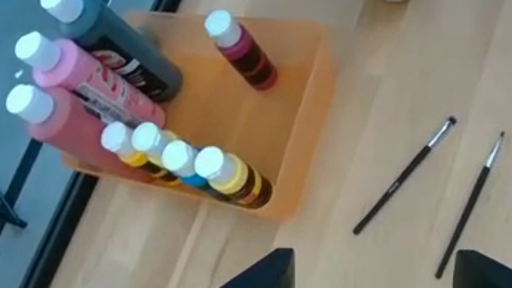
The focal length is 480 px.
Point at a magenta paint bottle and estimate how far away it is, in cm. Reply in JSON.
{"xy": [67, 70], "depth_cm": 41.7}
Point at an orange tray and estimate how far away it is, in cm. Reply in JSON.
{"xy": [263, 124], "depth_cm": 50.3}
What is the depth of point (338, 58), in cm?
49.9
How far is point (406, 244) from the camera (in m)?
0.420
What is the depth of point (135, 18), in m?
0.524
